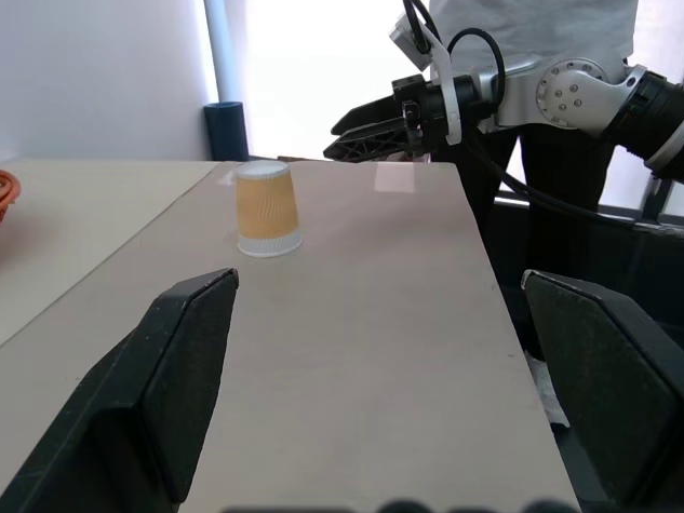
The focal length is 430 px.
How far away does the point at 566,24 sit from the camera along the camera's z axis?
0.715 m

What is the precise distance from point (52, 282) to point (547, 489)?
41.4cm

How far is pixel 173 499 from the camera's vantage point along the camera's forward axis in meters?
0.068

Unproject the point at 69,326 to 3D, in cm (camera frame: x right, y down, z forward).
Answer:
(-21.1, 5.4, 32.8)

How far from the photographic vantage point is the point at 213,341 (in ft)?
0.277

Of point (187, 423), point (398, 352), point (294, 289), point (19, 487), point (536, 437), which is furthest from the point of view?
point (294, 289)

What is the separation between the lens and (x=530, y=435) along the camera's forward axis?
0.767ft

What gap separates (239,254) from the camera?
42.7cm

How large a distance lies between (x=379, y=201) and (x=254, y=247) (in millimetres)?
189

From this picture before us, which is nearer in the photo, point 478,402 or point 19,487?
point 19,487

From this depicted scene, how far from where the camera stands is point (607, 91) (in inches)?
12.92

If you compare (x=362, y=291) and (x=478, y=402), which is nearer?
(x=478, y=402)

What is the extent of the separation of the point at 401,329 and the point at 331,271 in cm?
10.0

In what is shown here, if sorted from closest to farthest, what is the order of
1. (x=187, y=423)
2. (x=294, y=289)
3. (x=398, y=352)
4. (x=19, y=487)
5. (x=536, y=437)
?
1. (x=19, y=487)
2. (x=187, y=423)
3. (x=536, y=437)
4. (x=398, y=352)
5. (x=294, y=289)

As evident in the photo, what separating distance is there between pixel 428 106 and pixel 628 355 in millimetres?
324

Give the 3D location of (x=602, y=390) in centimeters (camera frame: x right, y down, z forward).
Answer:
(4.4, 2.3, 7.2)

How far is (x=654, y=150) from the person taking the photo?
1.097ft

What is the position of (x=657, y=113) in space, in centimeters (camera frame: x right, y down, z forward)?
(23.9, -10.9, 32.0)

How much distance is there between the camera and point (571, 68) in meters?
0.335

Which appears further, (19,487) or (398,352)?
(398,352)

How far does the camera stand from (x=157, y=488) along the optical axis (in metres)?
0.066

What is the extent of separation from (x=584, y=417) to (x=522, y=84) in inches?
13.63

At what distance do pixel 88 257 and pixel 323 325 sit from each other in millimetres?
265
